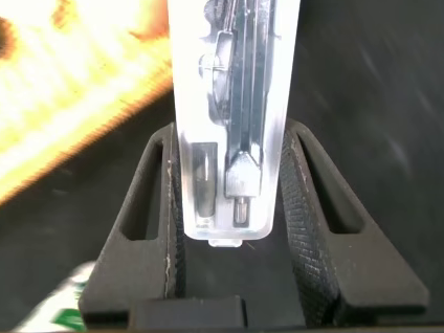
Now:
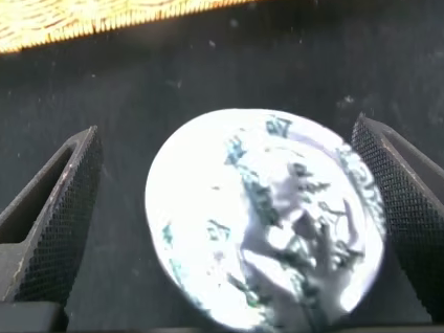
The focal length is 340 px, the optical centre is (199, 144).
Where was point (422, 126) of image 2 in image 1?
hidden
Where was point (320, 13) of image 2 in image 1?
[125, 140]
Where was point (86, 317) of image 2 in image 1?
out of view
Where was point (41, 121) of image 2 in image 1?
out of view
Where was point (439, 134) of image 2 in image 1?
hidden
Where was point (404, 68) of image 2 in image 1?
hidden
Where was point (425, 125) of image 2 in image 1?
hidden
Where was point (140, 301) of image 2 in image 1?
out of view
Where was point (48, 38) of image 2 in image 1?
out of view
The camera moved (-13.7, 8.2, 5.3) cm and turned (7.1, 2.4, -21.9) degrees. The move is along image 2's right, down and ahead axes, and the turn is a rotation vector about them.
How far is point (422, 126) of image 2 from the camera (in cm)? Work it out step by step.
Match in image 1: hidden, so can't triangulate
Depth ≈ 18.6 cm
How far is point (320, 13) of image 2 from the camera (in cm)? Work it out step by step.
Match in image 1: (125, 140)
Lens distortion: small
Without the rotation = (125, 140) rotated by (-7.1, -2.4, 21.9) degrees = (109, 151)
Shift in x = 109 − 320 = -211 px
Pixels from centre = 109 − 199 = -90 px
Depth = (focal length × move right − pixels from centre × move ahead) ÷ shift = (340 × (-13.7) − (-90) × 5.3) ÷ (-211) = (-4658 − (-477)) ÷ (-211) = -4181 ÷ (-211) = 19.8 cm
